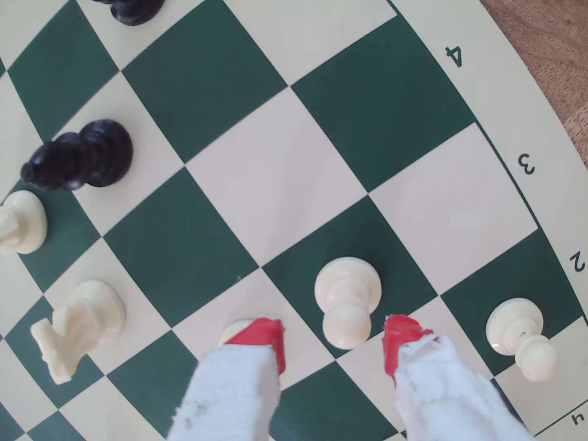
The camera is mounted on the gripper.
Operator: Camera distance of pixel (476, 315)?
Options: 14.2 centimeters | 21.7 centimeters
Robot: 14.2 centimeters
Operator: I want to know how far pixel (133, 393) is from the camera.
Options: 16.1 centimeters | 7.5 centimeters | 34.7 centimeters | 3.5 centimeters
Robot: 16.1 centimeters
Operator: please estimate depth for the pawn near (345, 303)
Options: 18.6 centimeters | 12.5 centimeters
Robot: 12.5 centimeters
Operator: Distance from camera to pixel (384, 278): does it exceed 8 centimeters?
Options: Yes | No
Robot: Yes
